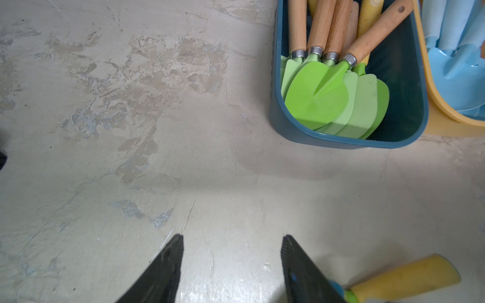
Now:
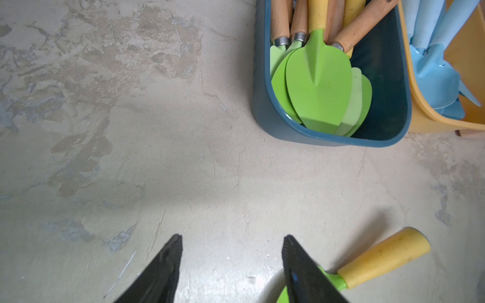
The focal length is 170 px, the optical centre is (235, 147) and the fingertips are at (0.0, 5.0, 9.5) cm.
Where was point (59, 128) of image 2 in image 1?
[123, 133]
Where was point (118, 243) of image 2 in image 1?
[160, 222]
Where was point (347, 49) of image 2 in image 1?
[360, 59]
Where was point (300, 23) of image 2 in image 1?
[316, 38]
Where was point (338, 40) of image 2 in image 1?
[351, 51]
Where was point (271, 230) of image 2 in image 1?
[286, 224]
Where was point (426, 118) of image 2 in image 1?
[451, 120]
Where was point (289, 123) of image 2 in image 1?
[297, 127]
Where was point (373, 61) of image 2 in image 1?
[392, 66]
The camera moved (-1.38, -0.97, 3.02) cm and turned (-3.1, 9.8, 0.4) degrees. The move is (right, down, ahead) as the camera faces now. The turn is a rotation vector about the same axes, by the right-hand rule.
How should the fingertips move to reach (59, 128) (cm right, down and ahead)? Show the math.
In image 1: (123, 133)
Lens distortion: small
Without the rotation = (123, 133) rotated by (3.1, -9.8, -0.4) degrees = (74, 122)
Shift in x = 74 - 59 = 15 px
Pixels from centre = 74 - 235 = -161 px
Depth = (focal length * move right - pixels from centre * move ahead) / shift = (170 * (-1.38) - (-161) * 3.02) / 15 = (-234.6 - (-486.22)) / 15 = 251.62 / 15 = 16.8 cm
Right of the camera: about -17.4 cm
Down from the camera: about -1.7 cm
From the fingertips = (right, down, depth) - fingertips = (-17.4, -1.7, 16.8) - (0.0, 5.0, 9.5) = (-17.4, -6.7, 7.3) cm
Between the fingers? no
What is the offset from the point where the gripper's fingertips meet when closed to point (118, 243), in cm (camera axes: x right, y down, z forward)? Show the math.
In image 1: (160, 222)
Lens distortion: small
Without the rotation = (160, 222) rotated by (3.1, -9.8, -0.4) degrees = (125, 218)
Shift in y = 218 - 243 = -25 px
Pixels from centre = 218 - 147 = 71 px
Depth = (focal length * move down - pixels from centre * move ahead) / shift = (170 * (-0.97) - 71 * 3.02) / (-25) = (-164.9 - 214.42) / (-25) = -379.32 / (-25) = 15.2 cm
Right of the camera: about -10.5 cm
Down from the camera: about 8.1 cm
From the fingertips = (right, down, depth) - fingertips = (-10.5, 8.1, 15.2) - (0.0, 5.0, 9.5) = (-10.5, 3.1, 5.7) cm
Between the fingers? no
